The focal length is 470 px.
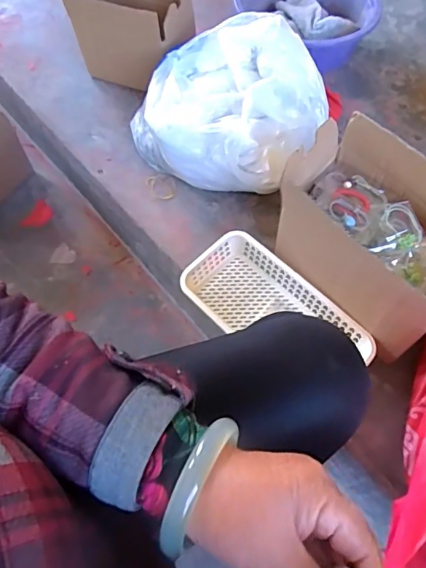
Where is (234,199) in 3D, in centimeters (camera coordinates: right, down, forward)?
(3.8, -14.8, 78.4)

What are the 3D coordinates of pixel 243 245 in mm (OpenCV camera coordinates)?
(49, -64, 717)

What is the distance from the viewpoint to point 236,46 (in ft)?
2.370

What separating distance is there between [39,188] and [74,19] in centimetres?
38.8

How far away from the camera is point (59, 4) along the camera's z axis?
38.87 inches

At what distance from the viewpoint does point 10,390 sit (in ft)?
1.011

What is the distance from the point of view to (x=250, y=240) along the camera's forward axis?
707mm

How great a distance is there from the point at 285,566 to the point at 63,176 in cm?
94.1

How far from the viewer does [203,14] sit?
40.78 inches

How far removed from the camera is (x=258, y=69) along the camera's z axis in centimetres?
73.6

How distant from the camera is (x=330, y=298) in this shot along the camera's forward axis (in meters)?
0.648

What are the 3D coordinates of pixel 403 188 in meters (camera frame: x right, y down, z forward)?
(0.252, -0.129, 0.588)

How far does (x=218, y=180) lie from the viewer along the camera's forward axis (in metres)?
0.739

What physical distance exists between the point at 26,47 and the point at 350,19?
2.313 ft

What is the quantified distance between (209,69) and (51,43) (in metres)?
0.427

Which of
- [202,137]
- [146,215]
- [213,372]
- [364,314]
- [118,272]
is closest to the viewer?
[213,372]

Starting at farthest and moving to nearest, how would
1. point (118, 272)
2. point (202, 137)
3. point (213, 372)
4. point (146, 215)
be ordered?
point (118, 272) > point (146, 215) > point (202, 137) > point (213, 372)

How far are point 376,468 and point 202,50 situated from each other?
66.6 centimetres

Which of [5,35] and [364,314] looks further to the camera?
[5,35]

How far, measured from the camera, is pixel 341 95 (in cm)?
87.7

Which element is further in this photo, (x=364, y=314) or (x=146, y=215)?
(x=146, y=215)

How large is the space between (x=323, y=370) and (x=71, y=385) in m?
0.213
